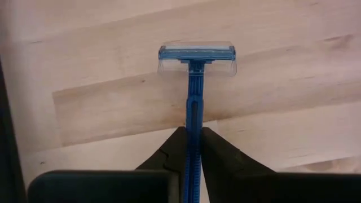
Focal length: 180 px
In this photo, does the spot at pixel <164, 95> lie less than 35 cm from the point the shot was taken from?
Yes.
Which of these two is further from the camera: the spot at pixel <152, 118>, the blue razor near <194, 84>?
The spot at pixel <152, 118>.
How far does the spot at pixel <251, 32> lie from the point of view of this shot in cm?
14.3 cm.
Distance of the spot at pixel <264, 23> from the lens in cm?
14.2 cm.
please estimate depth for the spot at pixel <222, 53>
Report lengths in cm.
10.0 cm.
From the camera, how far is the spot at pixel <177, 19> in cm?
14.4 cm.
